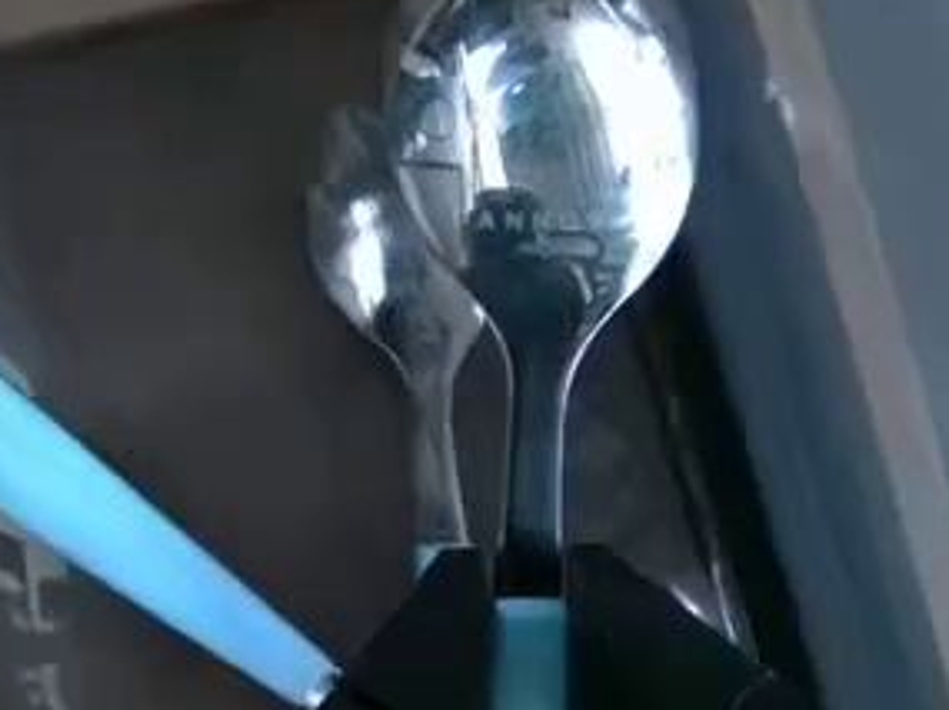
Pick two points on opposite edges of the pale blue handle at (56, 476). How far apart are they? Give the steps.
Real size ~ 1.3 cm
Edge pixels: (24, 524), (79, 445)
Apparent size = sqrt((79 - 24)**2 + (524 - 445)**2) = 96 px
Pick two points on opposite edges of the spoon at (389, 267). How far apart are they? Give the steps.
Real size ~ 5.9 cm
Edge pixels: (336, 114), (459, 470)
Apparent size = sqrt((459 - 336)**2 + (470 - 114)**2) = 377 px
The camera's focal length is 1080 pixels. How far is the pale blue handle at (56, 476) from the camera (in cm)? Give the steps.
Depth = focal length * real size / apparent size = 1080 * 1.3 / 96 = 14.6 cm
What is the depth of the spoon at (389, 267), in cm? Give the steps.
Depth = focal length * real size / apparent size = 1080 * 5.9 / 377 = 16.9 cm
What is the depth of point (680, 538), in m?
0.18
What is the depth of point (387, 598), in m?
0.17
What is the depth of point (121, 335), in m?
0.16
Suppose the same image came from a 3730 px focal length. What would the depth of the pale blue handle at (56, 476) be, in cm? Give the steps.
Depth = focal length * real size / apparent size = 3730 * 1.3 / 96 = 50.5 cm
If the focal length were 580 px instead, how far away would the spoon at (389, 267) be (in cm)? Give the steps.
Depth = focal length * real size / apparent size = 580 * 5.9 / 377 = 9.1 cm
